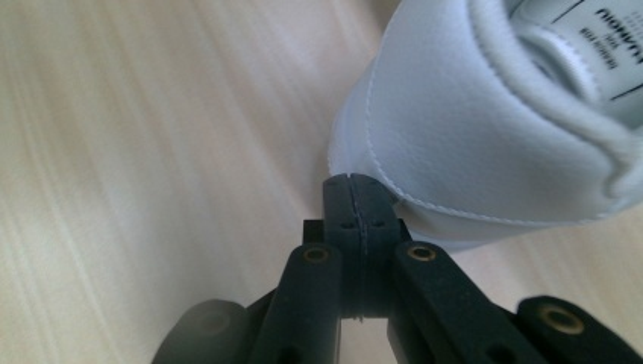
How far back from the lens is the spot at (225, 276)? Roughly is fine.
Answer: 164 millimetres
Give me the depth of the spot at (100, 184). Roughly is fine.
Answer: 169 millimetres
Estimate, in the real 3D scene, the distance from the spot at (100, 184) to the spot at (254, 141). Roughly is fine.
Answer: 81 millimetres
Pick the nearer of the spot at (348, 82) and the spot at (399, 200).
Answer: the spot at (399, 200)
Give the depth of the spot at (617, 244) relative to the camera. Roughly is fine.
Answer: 176 millimetres
